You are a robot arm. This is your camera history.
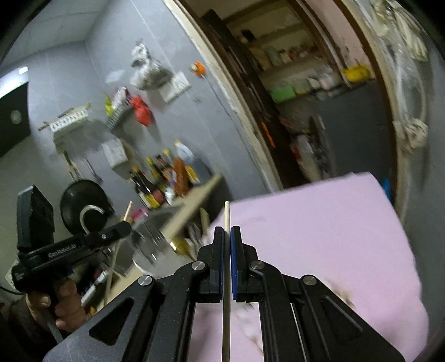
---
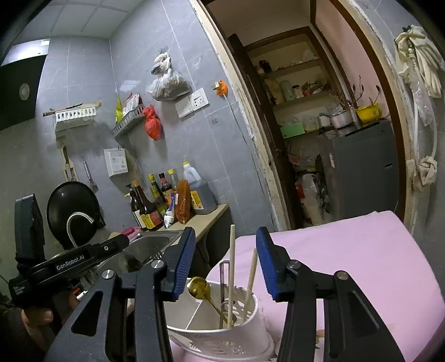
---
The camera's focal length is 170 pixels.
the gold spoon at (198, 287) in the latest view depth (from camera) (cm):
17.1
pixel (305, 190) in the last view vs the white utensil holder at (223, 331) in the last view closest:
white utensil holder at (223, 331) in the last view
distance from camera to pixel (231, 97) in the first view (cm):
65.8
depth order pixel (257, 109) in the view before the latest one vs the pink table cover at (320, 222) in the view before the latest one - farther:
pixel (257, 109) in the view before the latest one
